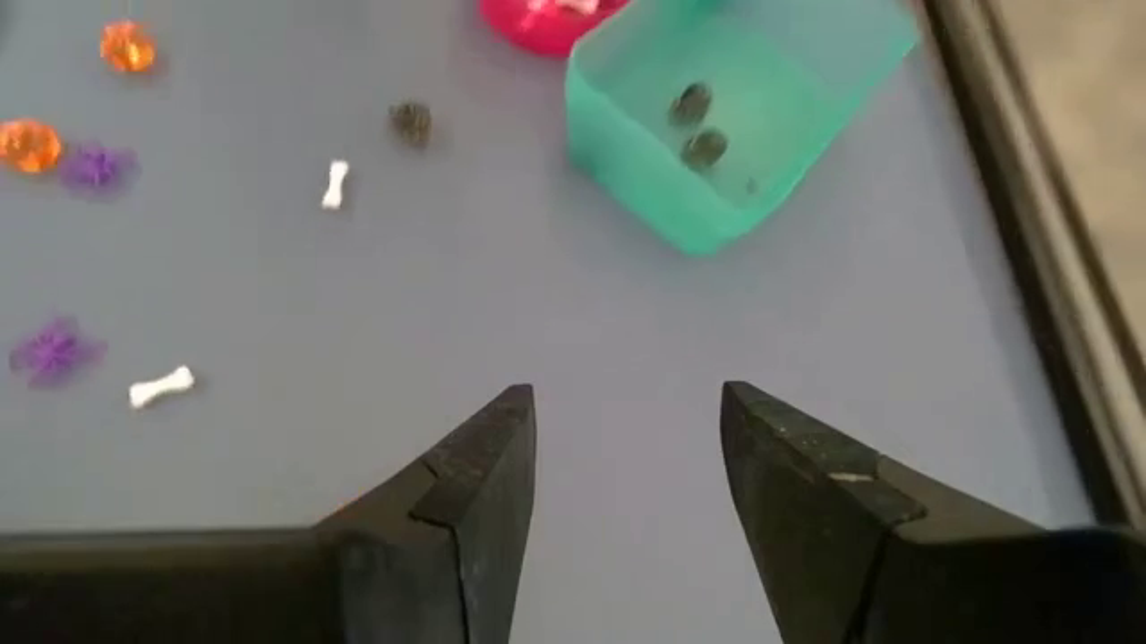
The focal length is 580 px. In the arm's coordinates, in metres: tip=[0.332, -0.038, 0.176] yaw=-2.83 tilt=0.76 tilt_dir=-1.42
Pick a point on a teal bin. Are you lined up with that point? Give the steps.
Teal bin: at (794, 59)
Spot straight below the gripper: (537, 501)
Error right in the image ≈ 0.164 m
Error up in the image ≈ 0.285 m
Image right, in the arm's axes = (cos(yaw), sin(yaw)) = (cos(-2.83), sin(-2.83)) = (-0.952, -0.307)
Image up, in the arm's axes = (-sin(yaw), cos(yaw)) = (0.307, -0.952)
Move = error right × image right + error up × image up = 0.164 × (-0.952, -0.307) + 0.285 × (0.307, -0.952) = (-0.069, -0.322) m
Target = tip + move = (0.332, -0.038) + (-0.069, -0.322) = (0.263, -0.360) m
Distance to move = √((-0.069)² + (-0.322)²) = 0.329 m
Lined up (within 0.02 m)? 0.329 ≥ 0.02, so no
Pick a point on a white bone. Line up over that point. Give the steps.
White bone: at (176, 381)
Spot straight below the gripper: (537, 501)
Error right in the image ≈ -0.166 m
Error up in the image ≈ 0.048 m
Image right, in the arm's axes = (cos(yaw), sin(yaw)) = (cos(-2.83), sin(-2.83)) = (-0.952, -0.307)
Image up, in the arm's axes = (-sin(yaw), cos(yaw)) = (0.307, -0.952)
Move = error right × image right + error up × image up = -0.166 × (-0.952, -0.307) + 0.048 × (0.307, -0.952) = (0.173, 0.005) m
Target = tip + move = (0.332, -0.038) + (0.173, 0.005) = (0.505, -0.033) m
Distance to move = √(0.173² + 0.005²) = 0.173 m
Lined up before moving (within 0.02 m)? 0.173 ≥ 0.02, so no
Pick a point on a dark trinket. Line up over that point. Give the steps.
Dark trinket: at (690, 106)
Spot straight below the gripper: (537, 501)
Error right in the image ≈ 0.084 m
Error up in the image ≈ 0.228 m
Image right, in the arm's axes = (cos(yaw), sin(yaw)) = (cos(-2.83), sin(-2.83)) = (-0.952, -0.307)
Image up, in the arm's axes = (-sin(yaw), cos(yaw)) = (0.307, -0.952)
Move = error right × image right + error up × image up = 0.084 × (-0.952, -0.307) + 0.228 × (0.307, -0.952) = (-0.010, -0.243) m
Target = tip + move = (0.332, -0.038) + (-0.010, -0.243) = (0.322, -0.281) m
Distance to move = √((-0.010)² + (-0.243)²) = 0.243 m
Lined up before moving (within 0.02 m)? 0.243 ≥ 0.02, so no
